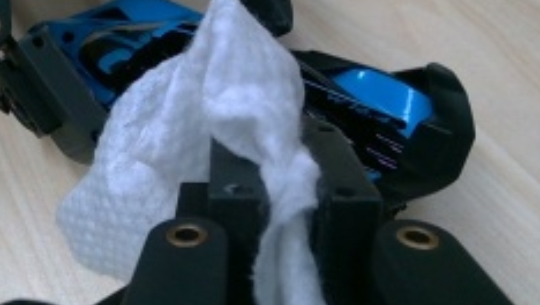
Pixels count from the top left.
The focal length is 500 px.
Q: So is the spot at <448, 130> further from the camera than 6cm, would you say? (Y/N)
A: Y
Q: Tell me the distance between the car seen at <384, 102> and the spot at <225, 144>. Answer in cm. Round it. Reply in plain English.
A: distance from the car seen at <384, 102> to the spot at <225, 144> is roughly 7cm
Q: Tell me whether the car seen at <384, 102> is closer to the camera than the white wipe seen at <195, 128>. (Y/N)
A: N
Q: Camera-to-spot at <275, 107> range, in cm? Round it. Reply in plain English.
A: The spot at <275, 107> has a depth from the camera of 9cm.
Q: Estimate how far from the lens the spot at <225, 144> is. Answer in cm. Round it. Reply in plain English.
A: Relative to the camera, the spot at <225, 144> sits at a depth of 9cm.
Q: Which is closest to the camera between the spot at <377, 35> and the spot at <506, 262>? Reply in plain English.
A: Of the spot at <377, 35> and the spot at <506, 262>, the lower depth value goes to the spot at <506, 262>.
